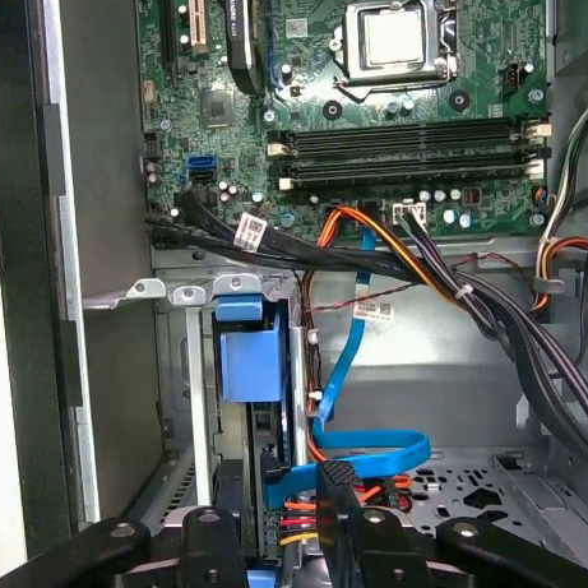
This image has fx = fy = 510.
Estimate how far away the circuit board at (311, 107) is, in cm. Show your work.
Actual size ≈ 24.7 cm
Edges: (143, 107), (547, 107)
Apparent size = 547 - 143 = 404 px
Distance = focal length * actual size / apparent size = 510 * 24.7 / 404 = 31.2 cm
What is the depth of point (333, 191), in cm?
31.4
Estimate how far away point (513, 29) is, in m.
0.296
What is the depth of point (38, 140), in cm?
17.4
